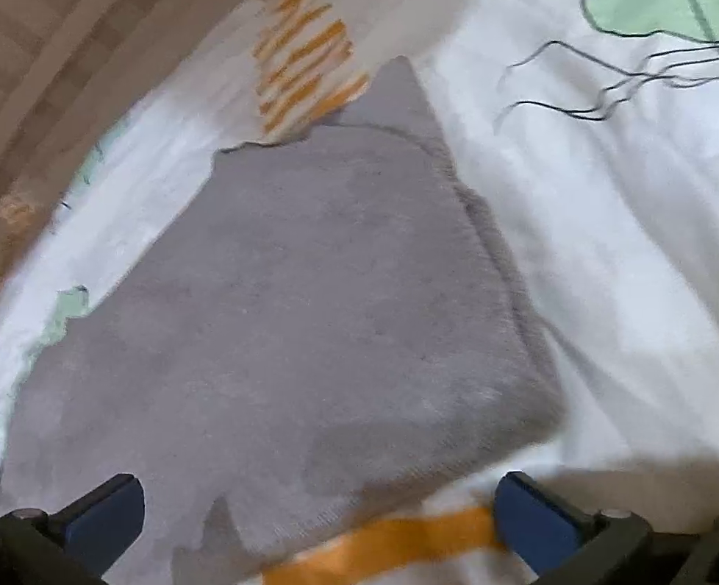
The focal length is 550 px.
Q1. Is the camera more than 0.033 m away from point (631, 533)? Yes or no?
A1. yes

